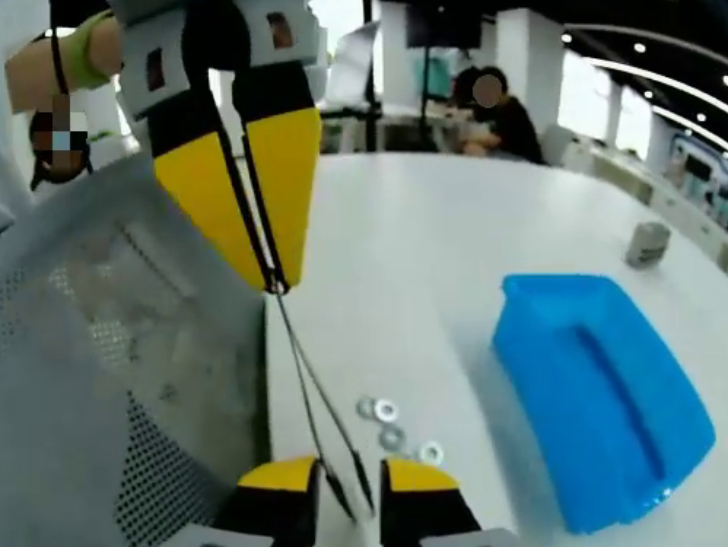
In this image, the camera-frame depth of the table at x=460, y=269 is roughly 299 millimeters.
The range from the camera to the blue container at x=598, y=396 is 166 millimeters.
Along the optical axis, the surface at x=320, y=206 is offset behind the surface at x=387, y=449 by 276 millimeters.
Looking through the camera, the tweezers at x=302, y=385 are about 178 millimeters away.
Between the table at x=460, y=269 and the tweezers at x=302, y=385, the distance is 195 millimeters.
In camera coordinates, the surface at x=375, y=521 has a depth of 114 millimeters.
